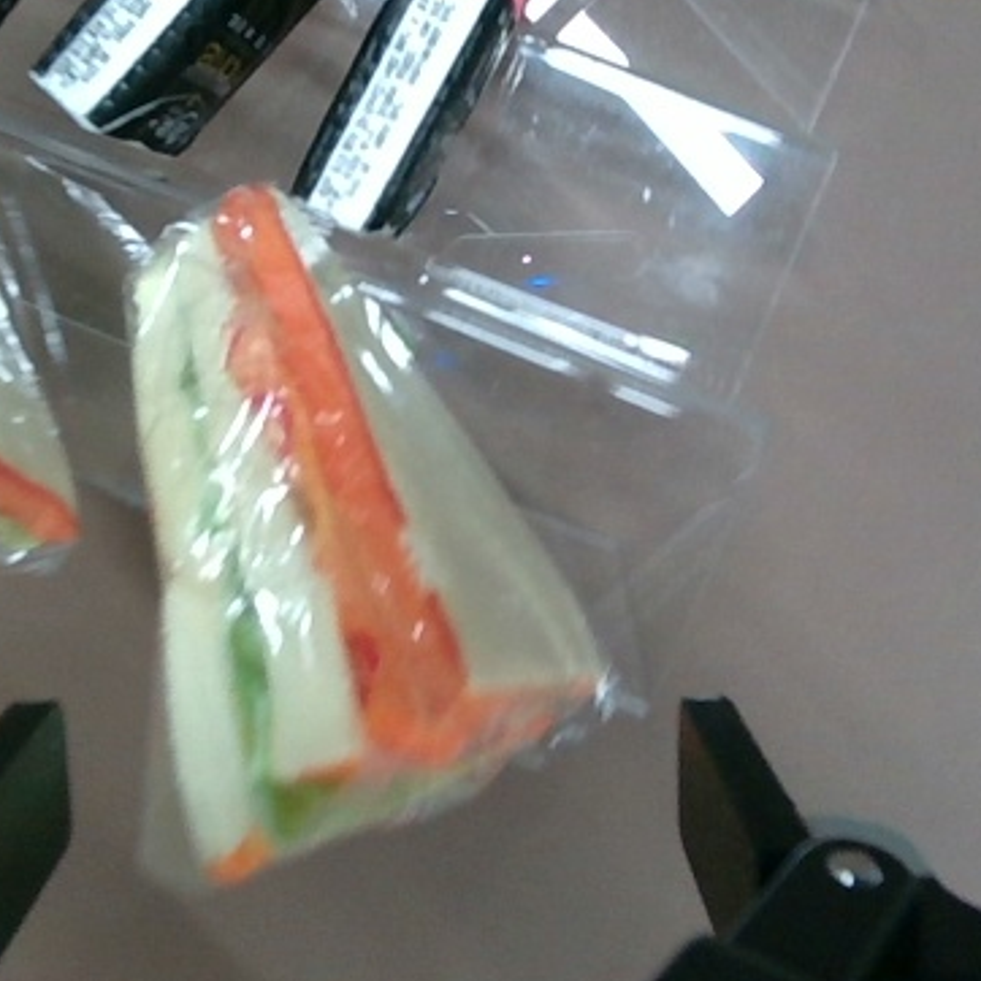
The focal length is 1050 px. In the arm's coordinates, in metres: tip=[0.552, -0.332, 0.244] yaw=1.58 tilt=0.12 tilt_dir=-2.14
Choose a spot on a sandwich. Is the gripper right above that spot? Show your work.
Sandwich: at (342, 556)
Going straight down, the gripper lands at: (387, 697)
Error right in the picture ≈ -0.010 m
Error up in the picture ≈ 0.017 m
Picture right, in the arm's axes = (cos(yaw), sin(yaw)) = (cos(1.58), sin(1.58)) = (-0.009, 1.000)
Picture up, in the arm's axes = (-sin(yaw), cos(yaw)) = (-1.000, -0.009)
Move = error right × picture right + error up × picture up = -0.010 × (-0.009, 1.000) + 0.017 × (-1.000, -0.009) = (-0.017, -0.010) m
Goal = tip + move = (0.552, -0.332) + (-0.017, -0.010) = (0.535, -0.342) m
Length of the move = √((-0.017)² + (-0.010)²) = 0.01972 m
Lined up (within 0.02 m)? 0.01972 < 0.02, so yes
